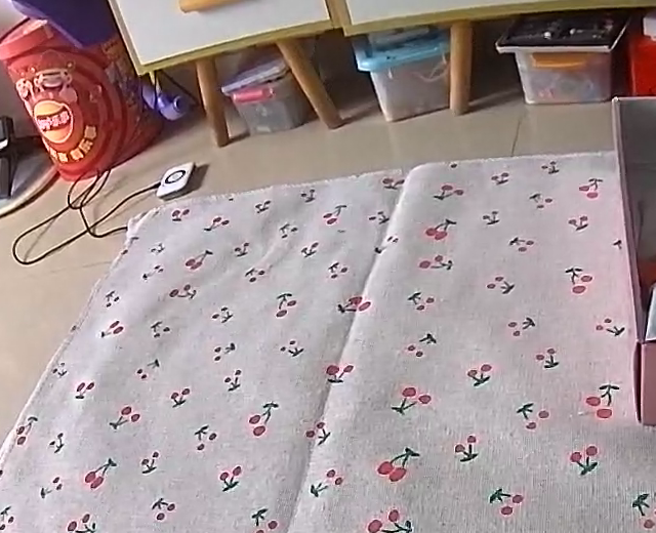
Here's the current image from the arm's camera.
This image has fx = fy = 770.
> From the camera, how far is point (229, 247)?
46.5cm
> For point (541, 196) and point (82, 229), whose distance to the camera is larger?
point (82, 229)
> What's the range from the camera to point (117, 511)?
32.4cm
